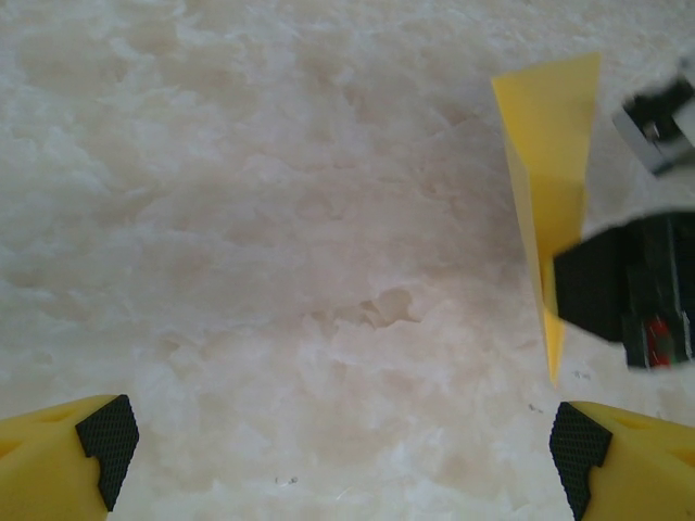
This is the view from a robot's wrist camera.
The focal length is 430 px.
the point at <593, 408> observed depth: 8.4 cm
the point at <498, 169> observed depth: 37.7 cm
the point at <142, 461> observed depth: 23.7 cm
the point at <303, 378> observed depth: 27.5 cm
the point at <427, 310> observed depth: 31.3 cm
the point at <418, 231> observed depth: 33.4 cm
